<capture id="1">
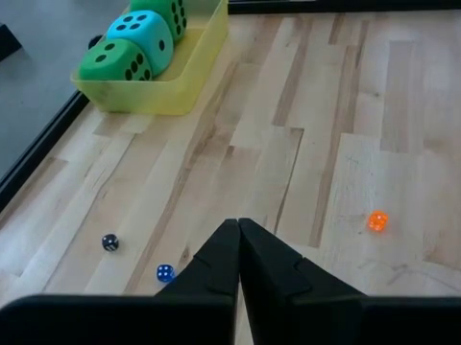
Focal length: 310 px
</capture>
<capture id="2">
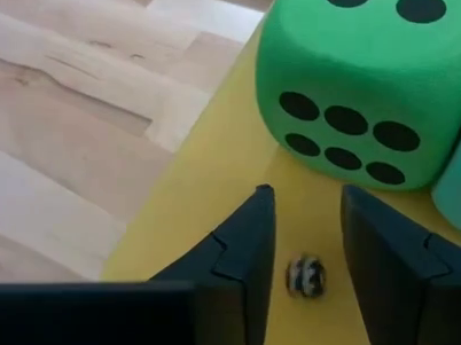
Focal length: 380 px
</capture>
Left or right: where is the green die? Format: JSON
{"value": "right"}

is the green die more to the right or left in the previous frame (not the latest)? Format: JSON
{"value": "left"}

